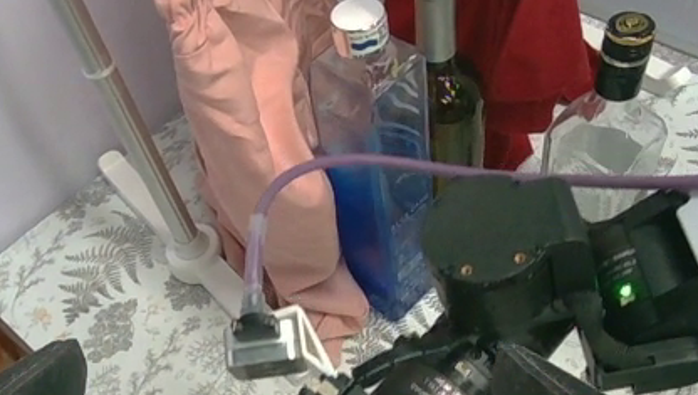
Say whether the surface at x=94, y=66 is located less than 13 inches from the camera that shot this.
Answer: No.
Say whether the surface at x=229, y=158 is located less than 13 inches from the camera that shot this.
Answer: No.
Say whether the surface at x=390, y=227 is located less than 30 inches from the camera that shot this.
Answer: Yes.
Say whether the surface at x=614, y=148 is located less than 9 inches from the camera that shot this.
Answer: No.
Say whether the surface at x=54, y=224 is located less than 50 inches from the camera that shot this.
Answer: Yes.
